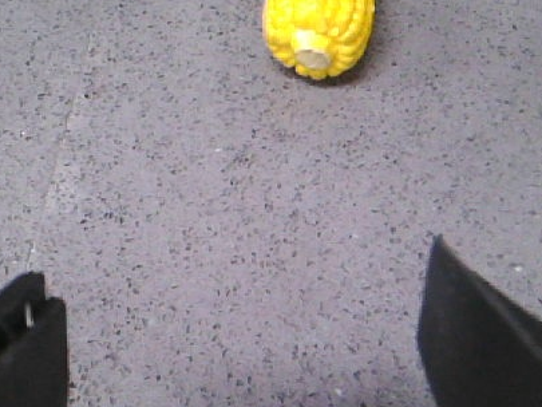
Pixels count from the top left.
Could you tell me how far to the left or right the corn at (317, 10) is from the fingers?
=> Probably 0.036 m right.
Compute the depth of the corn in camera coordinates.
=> 0.289 m.
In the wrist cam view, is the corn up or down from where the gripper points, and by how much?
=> It's 0.020 m up.
